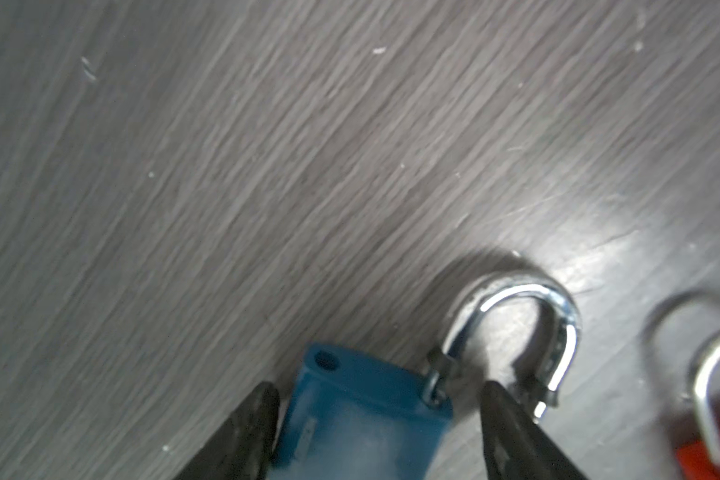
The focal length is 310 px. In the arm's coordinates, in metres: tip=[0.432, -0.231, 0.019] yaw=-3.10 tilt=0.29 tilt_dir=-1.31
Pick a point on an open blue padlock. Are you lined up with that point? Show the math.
Open blue padlock: at (353, 434)
Where the gripper would land: (373, 403)
Gap right in the image: about -0.004 m
Gap up in the image: about 0.001 m
Image right, in the arm's axes = (cos(yaw), sin(yaw)) = (cos(-3.10), sin(-3.10)) = (-0.999, -0.042)
Image up, in the arm's axes = (-sin(yaw), cos(yaw)) = (0.042, -0.999)
Move = gap right * image right + gap up * image up = -0.004 * (-0.999, -0.042) + 0.001 * (0.042, -0.999) = (0.004, -0.001) m
Goal = tip + move = (0.432, -0.231) + (0.004, -0.001) = (0.436, -0.232) m
Length of the move = sqrt(0.004^2 + (-0.001)^2) = 0.004 m
Lined up (within 0.02 m)? 0.004 < 0.02, so yes
